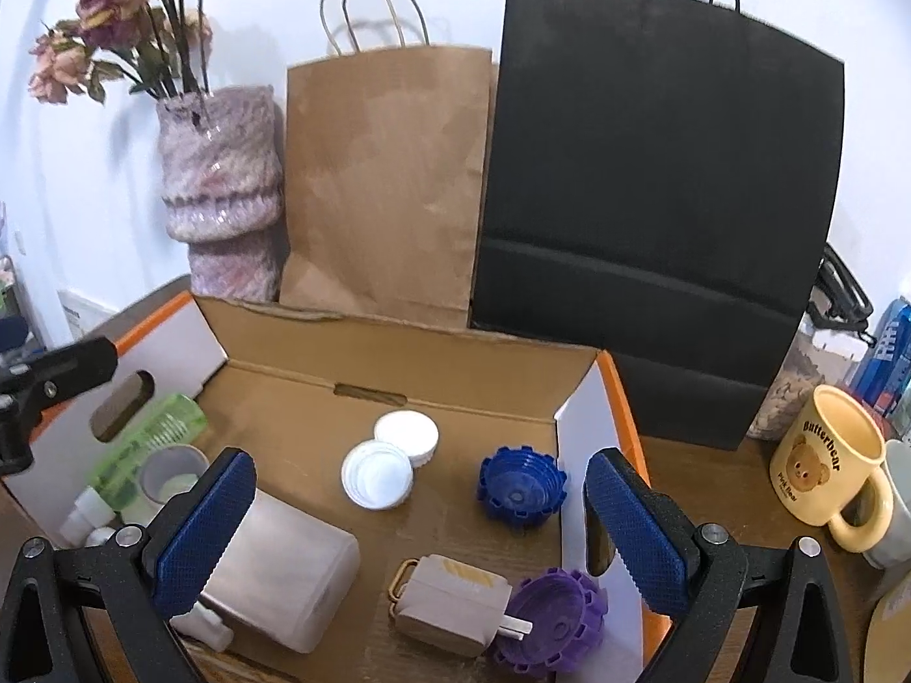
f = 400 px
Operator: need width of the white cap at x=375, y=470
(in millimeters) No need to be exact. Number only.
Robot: 41
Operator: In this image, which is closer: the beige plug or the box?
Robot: beige plug
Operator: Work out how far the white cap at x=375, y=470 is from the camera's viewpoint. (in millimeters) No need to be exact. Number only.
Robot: 222
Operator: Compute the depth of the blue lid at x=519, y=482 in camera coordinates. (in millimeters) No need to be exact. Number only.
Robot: 212
